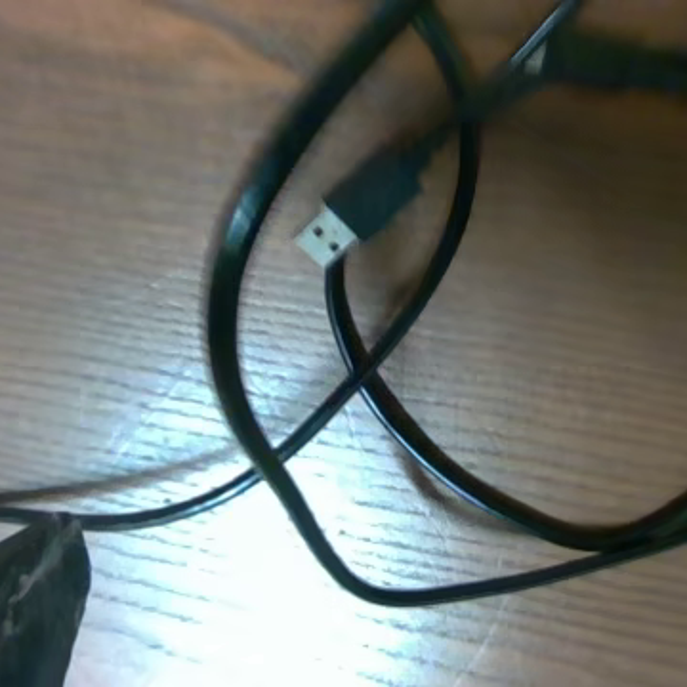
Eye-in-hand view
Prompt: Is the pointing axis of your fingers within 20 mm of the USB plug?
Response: no

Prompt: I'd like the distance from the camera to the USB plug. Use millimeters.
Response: ~160 mm

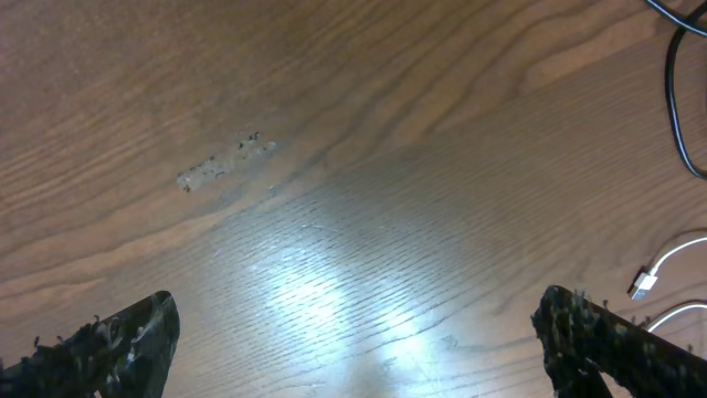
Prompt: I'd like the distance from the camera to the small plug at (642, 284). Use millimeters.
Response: ~313 mm

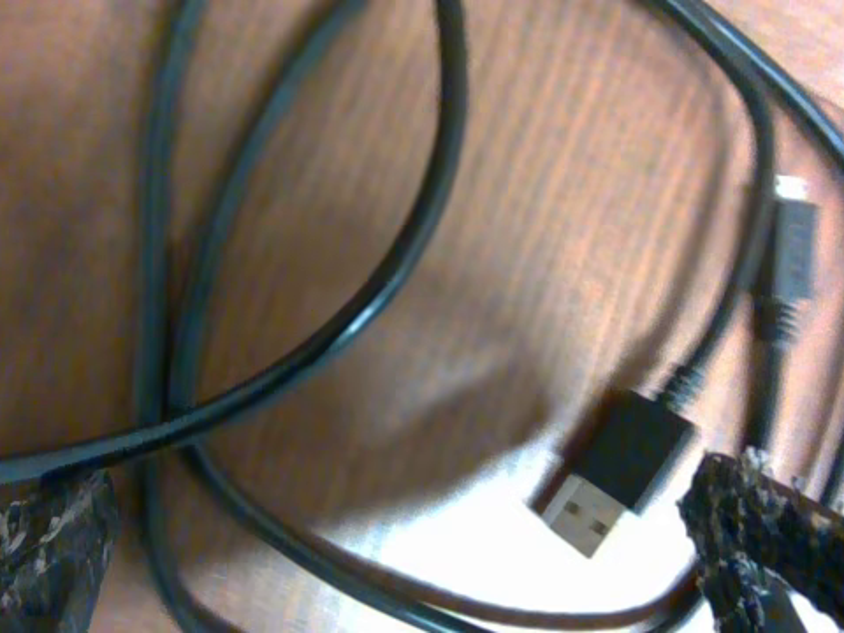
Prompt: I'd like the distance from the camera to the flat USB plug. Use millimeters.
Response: ~116 mm

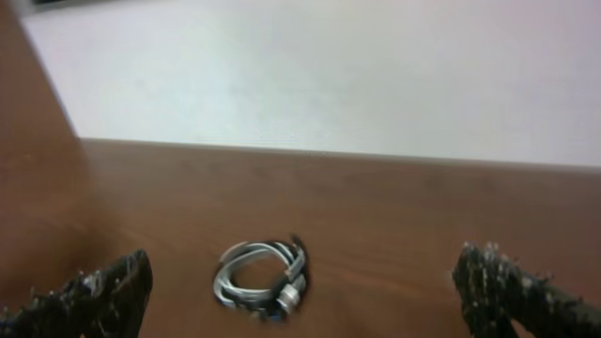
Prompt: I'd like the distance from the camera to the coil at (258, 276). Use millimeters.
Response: ~385 mm

